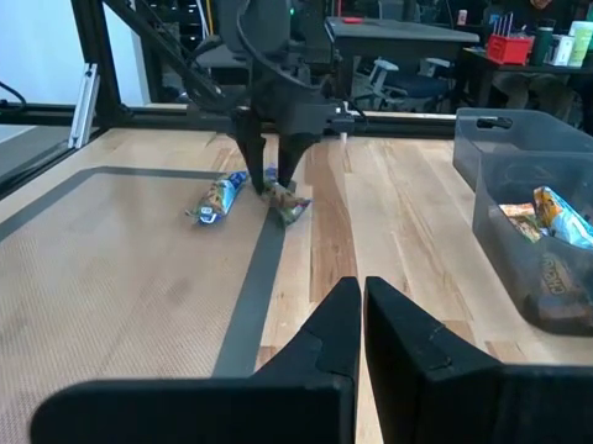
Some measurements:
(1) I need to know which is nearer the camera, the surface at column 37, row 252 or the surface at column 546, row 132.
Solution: the surface at column 37, row 252
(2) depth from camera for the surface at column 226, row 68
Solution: about 1076 mm
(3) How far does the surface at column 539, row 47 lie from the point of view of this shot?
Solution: about 2254 mm
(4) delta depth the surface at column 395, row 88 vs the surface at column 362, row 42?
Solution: about 2318 mm
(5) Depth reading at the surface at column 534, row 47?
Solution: about 2268 mm
